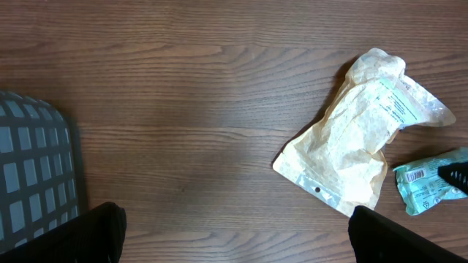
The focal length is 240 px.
left or right from the gripper to the teal packet = right
the teal packet forward offset from the gripper tips along the gripper's axis (mm) = 201
